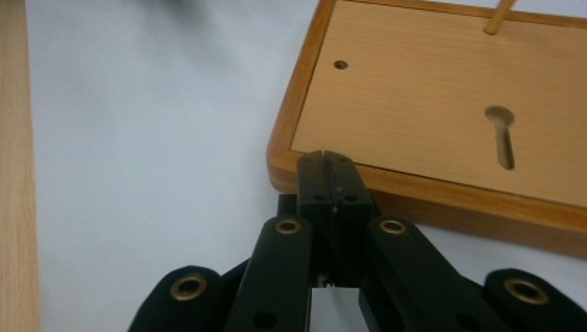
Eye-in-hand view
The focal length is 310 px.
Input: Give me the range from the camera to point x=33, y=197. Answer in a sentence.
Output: From where the picture was taken, point x=33, y=197 is about 5.1 inches away.
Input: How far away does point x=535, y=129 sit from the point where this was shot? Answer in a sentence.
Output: From where the picture was taken, point x=535, y=129 is about 4.7 inches away.
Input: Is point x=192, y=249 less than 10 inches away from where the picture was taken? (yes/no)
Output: yes
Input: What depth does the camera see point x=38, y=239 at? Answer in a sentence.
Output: Relative to the camera, point x=38, y=239 sits at a depth of 4.7 inches.
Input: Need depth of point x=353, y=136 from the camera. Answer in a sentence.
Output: In this image, the depth of point x=353, y=136 is roughly 4.6 inches.
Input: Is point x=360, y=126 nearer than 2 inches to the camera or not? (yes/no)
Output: no
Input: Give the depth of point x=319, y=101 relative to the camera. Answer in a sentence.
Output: From the lens, point x=319, y=101 is about 5.1 inches away.
